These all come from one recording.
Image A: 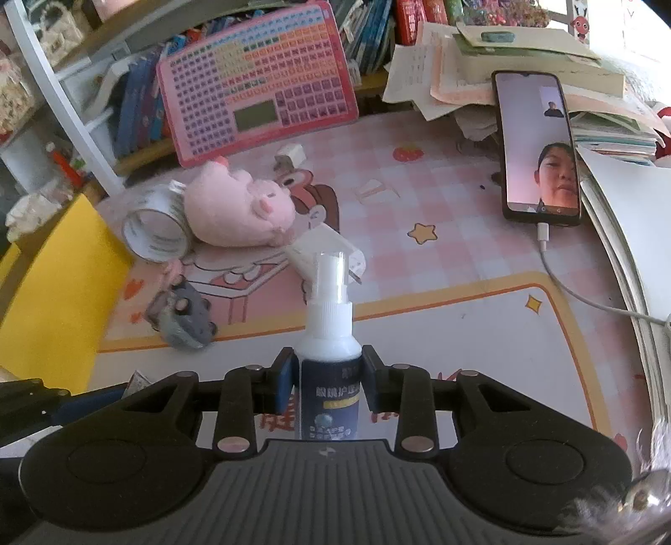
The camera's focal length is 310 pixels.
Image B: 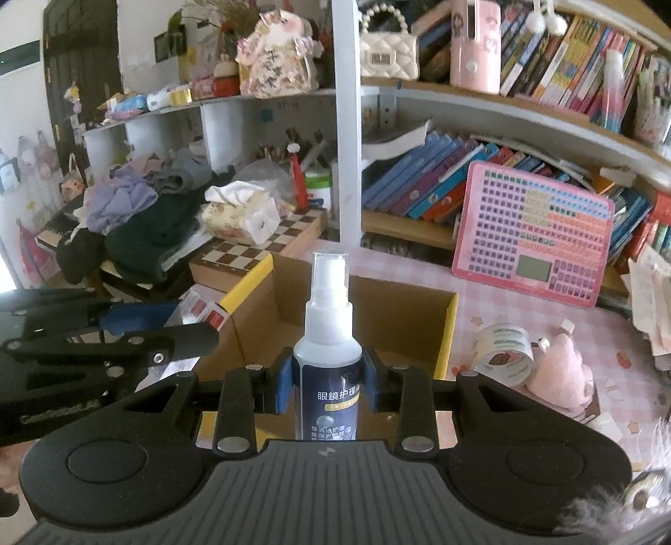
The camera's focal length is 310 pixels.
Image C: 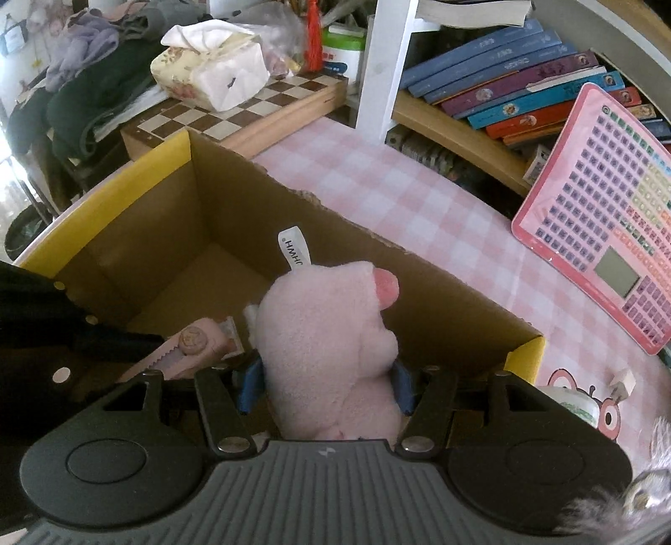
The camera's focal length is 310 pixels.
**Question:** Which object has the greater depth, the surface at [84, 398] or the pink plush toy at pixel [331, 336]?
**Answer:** the surface at [84, 398]

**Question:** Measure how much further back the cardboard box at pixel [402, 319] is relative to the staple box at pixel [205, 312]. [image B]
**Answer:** 19.5 cm

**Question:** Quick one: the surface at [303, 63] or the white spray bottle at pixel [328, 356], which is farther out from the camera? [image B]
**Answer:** the surface at [303, 63]

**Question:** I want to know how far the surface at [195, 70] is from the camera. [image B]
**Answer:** 64.2 cm

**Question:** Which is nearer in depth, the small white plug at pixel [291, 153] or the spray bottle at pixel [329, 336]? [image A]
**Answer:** the spray bottle

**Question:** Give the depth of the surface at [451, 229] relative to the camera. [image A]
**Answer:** 25.4 cm

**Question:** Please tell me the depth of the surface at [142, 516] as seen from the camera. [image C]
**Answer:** 3.3 cm

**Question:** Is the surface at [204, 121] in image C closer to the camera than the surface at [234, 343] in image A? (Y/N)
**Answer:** N

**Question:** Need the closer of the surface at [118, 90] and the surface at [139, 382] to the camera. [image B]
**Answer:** the surface at [139, 382]

